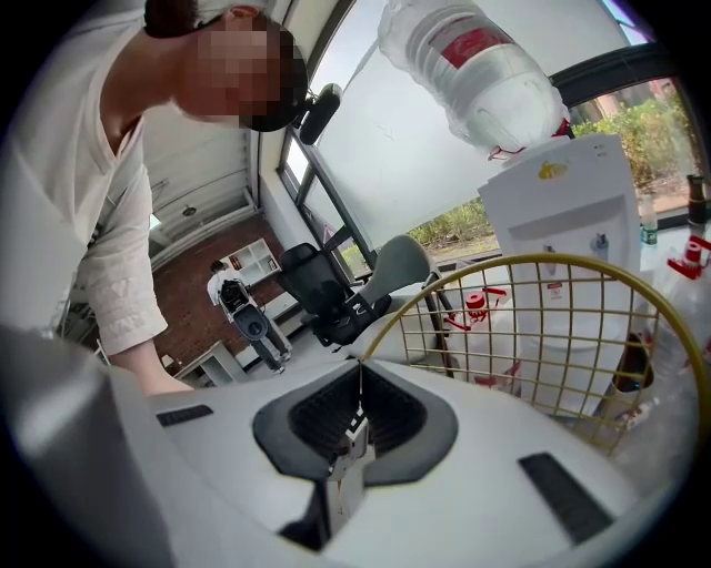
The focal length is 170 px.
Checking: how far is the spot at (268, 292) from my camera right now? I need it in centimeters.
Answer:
286.8 centimeters
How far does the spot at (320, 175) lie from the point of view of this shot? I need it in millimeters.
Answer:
1525 millimeters
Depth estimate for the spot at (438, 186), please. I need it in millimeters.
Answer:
914 millimeters
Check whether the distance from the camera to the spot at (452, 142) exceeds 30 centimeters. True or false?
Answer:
true
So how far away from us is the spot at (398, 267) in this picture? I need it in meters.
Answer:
0.907 meters
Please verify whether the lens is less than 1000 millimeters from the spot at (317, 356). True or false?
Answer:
false
